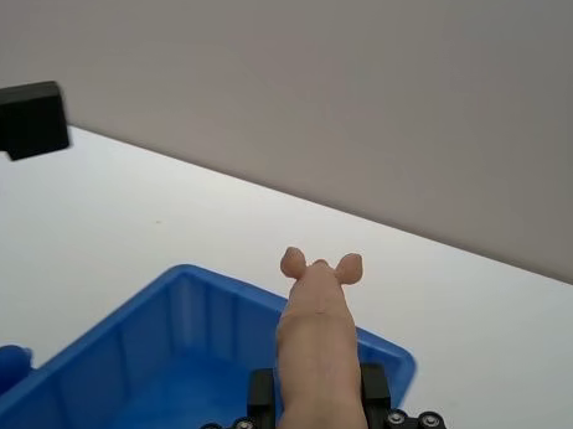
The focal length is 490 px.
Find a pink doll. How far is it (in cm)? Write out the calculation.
Location: (316, 334)
Endpoints: (278, 366), (357, 366)
Size in the image = 357 − 278 = 79 px
Physical size ≈ 2.6 cm
Distance from the camera = focal length × physical size / size in the image = 490 × 2.6 / 79 = 16.1 cm
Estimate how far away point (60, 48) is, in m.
0.669
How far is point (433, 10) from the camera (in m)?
0.441
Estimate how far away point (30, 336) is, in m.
0.374
